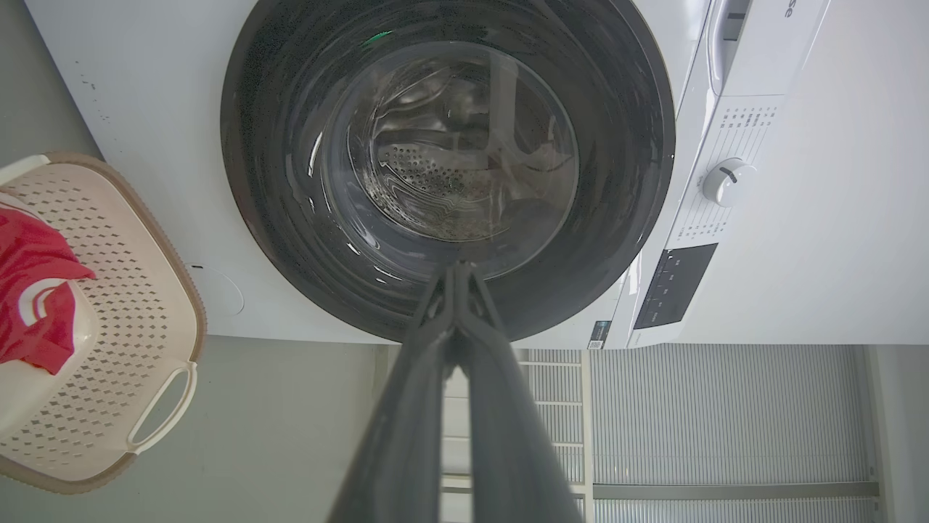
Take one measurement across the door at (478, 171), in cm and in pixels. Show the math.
Real size ≈ 49.2 cm
Edges: (226, 171), (670, 171)
Size in the image = 670 - 226 = 444 px
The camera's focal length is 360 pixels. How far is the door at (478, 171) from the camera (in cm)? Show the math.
Depth = focal length × real size / size in the image = 360 × 49.2 / 444 = 39.9 cm
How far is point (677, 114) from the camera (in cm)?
38.5
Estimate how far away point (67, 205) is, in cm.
35.8
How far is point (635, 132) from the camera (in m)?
0.358
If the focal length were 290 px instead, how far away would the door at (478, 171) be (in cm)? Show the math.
Depth = focal length × real size / size in the image = 290 × 49.2 / 444 = 32.1 cm
